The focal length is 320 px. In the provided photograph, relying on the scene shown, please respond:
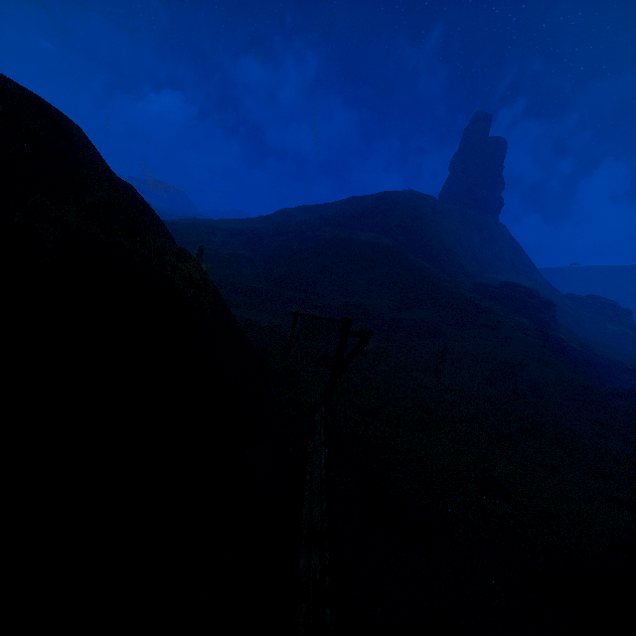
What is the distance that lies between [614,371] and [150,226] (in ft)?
162

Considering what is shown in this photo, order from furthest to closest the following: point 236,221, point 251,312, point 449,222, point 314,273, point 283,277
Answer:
point 449,222, point 236,221, point 314,273, point 283,277, point 251,312

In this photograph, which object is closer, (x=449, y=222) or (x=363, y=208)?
(x=363, y=208)

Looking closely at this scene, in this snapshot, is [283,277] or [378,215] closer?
[283,277]

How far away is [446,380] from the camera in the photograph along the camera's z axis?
1838 cm

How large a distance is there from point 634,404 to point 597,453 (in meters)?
21.1

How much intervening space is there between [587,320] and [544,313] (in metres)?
26.2

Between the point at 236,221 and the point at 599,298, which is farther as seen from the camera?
the point at 599,298

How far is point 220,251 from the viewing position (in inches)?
1683

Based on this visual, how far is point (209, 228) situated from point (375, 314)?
33.5 meters

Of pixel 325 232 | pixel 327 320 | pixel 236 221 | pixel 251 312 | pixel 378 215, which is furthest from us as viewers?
pixel 236 221

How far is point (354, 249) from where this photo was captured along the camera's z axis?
4025cm

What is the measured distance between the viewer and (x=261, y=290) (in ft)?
106

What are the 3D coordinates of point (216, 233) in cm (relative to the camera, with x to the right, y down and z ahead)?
(-1608, -1341, 5019)

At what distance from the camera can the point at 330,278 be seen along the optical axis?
37312 millimetres

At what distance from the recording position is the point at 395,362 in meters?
19.9

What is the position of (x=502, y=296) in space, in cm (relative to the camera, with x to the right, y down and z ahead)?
(2462, -285, 4247)

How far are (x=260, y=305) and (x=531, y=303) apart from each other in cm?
3607

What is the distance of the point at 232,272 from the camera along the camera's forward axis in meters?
36.0

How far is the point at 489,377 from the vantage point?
21422 millimetres

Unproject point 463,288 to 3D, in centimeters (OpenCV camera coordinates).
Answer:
(1737, -350, 3794)

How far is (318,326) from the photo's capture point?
1559cm

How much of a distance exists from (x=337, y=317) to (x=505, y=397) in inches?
623
